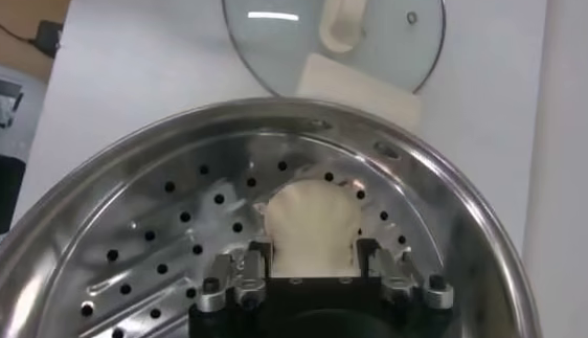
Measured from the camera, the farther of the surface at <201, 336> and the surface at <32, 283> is the surface at <32, 283>.
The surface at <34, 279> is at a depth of 188 mm.
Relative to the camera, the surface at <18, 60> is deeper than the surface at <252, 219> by 734 mm.
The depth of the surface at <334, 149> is 238 mm.
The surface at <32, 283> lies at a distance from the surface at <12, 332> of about 25 mm.
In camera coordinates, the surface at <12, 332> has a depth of 181 mm.
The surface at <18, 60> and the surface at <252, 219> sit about 1113 mm from each other.
